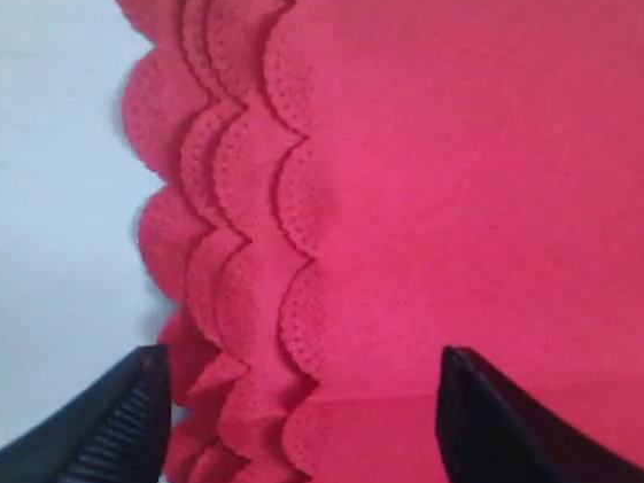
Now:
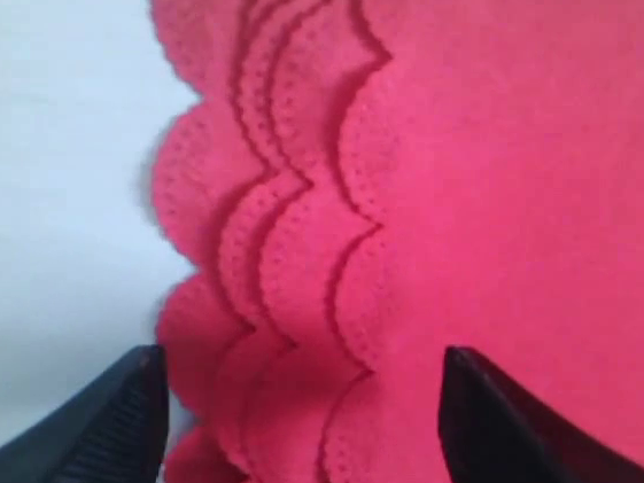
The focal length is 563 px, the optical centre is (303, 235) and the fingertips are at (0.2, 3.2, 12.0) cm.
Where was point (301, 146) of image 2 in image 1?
[234, 76]
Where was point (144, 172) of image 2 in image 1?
[115, 107]
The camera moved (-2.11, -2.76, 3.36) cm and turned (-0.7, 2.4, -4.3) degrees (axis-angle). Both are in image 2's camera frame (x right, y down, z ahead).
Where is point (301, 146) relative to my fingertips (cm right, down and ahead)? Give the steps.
In image 1: (234, 76)
Lens distortion: small
With the camera's turn undone = (234, 76) rotated by (0.7, -2.4, 4.3) degrees = (222, 62)
Parallax in y = 62 - 146 = -84 px
Pixels from centre = 62 - 235 = -173 px
Depth = (focal length × move down - pixels from centre × move ahead) / parallax = (563 × (-2.76) - (-173) × 3.36) / (-84) = (-1553.88 - (-581.28)) / (-84) = -972.6 / (-84) = 11.6 cm
Right of the camera = (x - centre x) × depth / focal length = (301 - 303) × 11.6 / 563 = 0.0 cm
Down from the camera = (y - centre y) × depth / focal length = (146 - 235) × 11.6 / 563 = -1.8 cm
From the fingertips = (right, down, depth) - fingertips = (0.0, -1.8, 11.6) - (0.2, 3.2, 12.0) = (-0.2, -5.0, -0.4) cm
Between the fingers? no
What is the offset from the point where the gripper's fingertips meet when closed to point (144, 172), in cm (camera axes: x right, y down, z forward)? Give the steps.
In image 1: (115, 107)
Lens distortion: small
With the camera's turn undone = (115, 107) rotated by (0.7, -2.4, 4.3) degrees = (98, 83)
Parallax in y = 83 - 172 = -89 px
Pixels from centre = 83 - 235 = -152 px
Depth = (focal length × move down - pixels from centre × move ahead) / parallax = (563 × (-2.76) - (-152) × 3.36) / (-89) = (-1553.88 - (-510.72)) / (-89) = -1043.16 / (-89) = 11.7 cm
Right of the camera = (x - centre x) × depth / focal length = (144 - 303) × 11.7 / 563 = -3.3 cm
Down from the camera = (y - centre y) × depth / focal length = (172 - 235) × 11.7 / 563 = -1.3 cm
From the fingertips = (right, down, depth) - fingertips = (-3.3, -1.3, 11.7) - (0.2, 3.2, 12.0) = (-3.5, -4.5, -0.3) cm
Between the fingers? no
